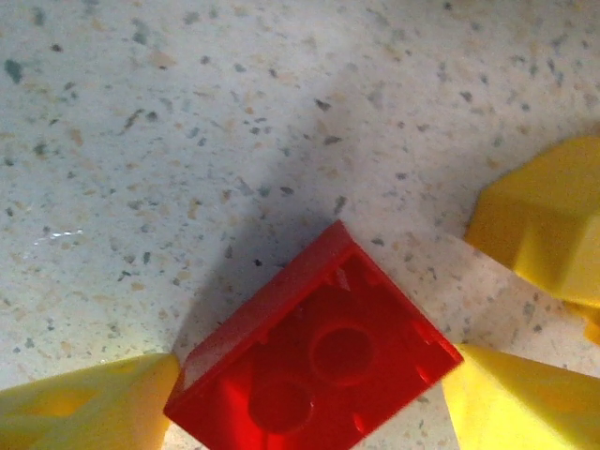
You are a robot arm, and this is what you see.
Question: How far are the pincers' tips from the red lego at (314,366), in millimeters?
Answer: Around 27 millimeters, I'd say.

